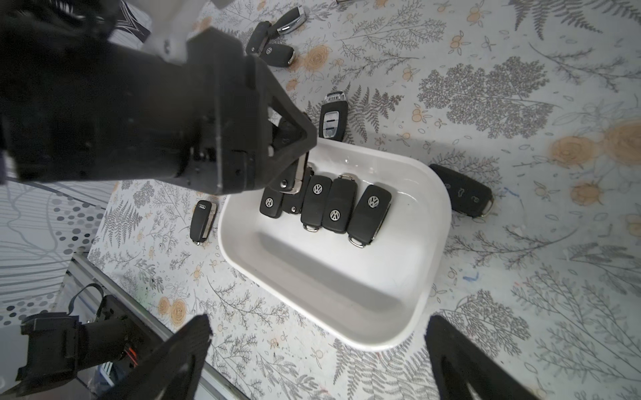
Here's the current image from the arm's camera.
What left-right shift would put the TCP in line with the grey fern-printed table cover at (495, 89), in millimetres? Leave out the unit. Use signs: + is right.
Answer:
194
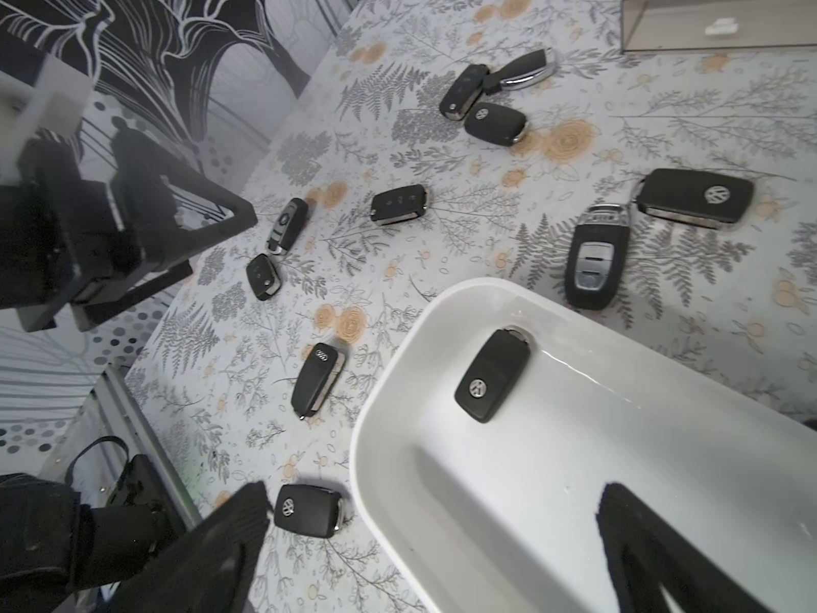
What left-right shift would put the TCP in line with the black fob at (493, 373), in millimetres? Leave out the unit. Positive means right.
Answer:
43
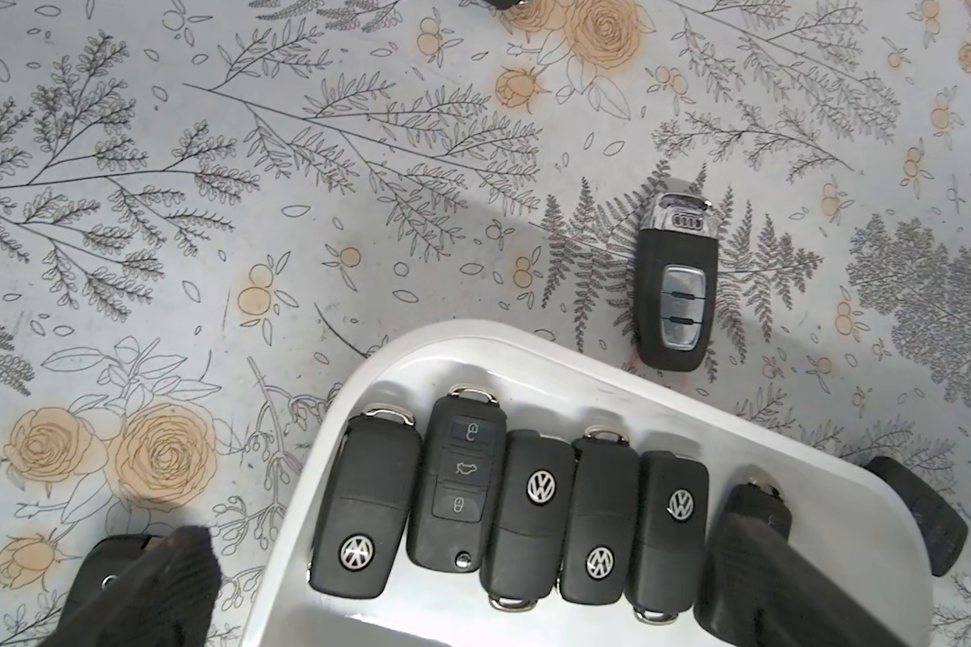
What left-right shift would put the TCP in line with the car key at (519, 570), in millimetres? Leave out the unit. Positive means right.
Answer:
25
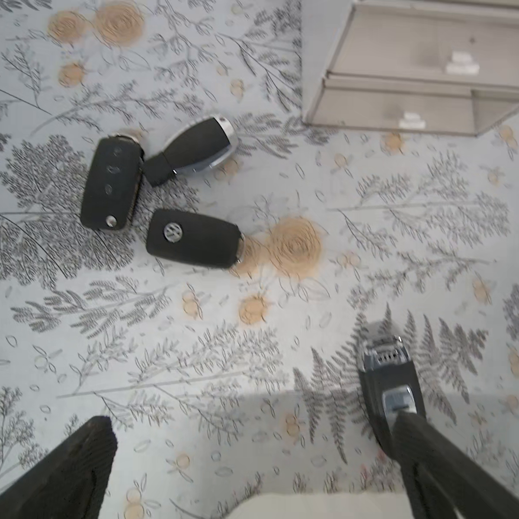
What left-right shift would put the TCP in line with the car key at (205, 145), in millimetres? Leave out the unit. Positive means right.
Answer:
-32
